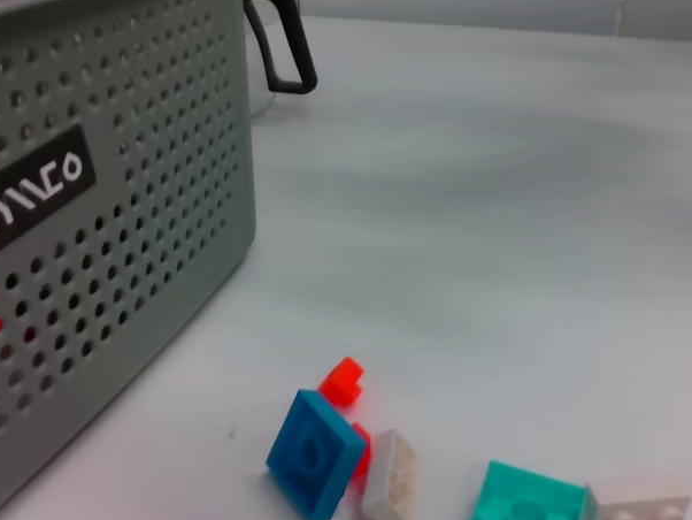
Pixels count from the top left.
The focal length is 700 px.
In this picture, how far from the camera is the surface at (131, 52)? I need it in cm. Approx. 25.1 centimetres.
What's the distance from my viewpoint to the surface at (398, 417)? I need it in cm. Approx. 27.7 centimetres.
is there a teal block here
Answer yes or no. Yes.
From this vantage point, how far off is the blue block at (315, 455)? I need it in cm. Approx. 23.7 centimetres.
